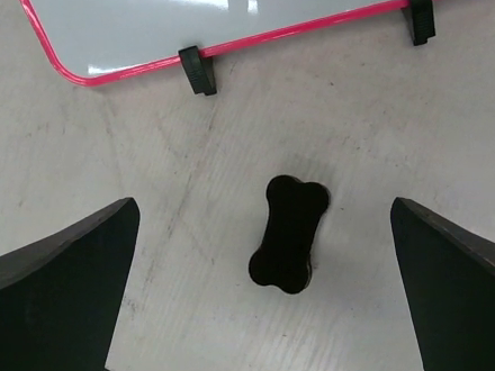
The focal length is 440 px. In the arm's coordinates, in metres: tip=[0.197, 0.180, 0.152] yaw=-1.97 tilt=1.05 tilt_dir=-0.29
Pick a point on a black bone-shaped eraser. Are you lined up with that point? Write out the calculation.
Black bone-shaped eraser: pixel (289, 234)
Where the gripper would land if lowered vertically: (307, 219)
Error right in the image ≈ -0.011 m
Error up in the image ≈ -0.009 m
Image right, in the arm's axes = (cos(yaw), sin(yaw)) = (cos(-1.97), sin(-1.97)) = (-0.389, -0.921)
Image up, in the arm's axes = (-sin(yaw), cos(yaw)) = (0.921, -0.389)
Move = error right · image right + error up · image up = -0.011 · (-0.389, -0.921) + (-0.009) · (0.921, -0.389) = (-0.004, 0.014) m
New position = tip + move = (0.197, 0.180) + (-0.004, 0.014) = (0.193, 0.194) m
Length of the move = √((-0.004)² + 0.014²) = 0.015 m
Lined up (within 0.02 m)? 0.015 < 0.02, so yes
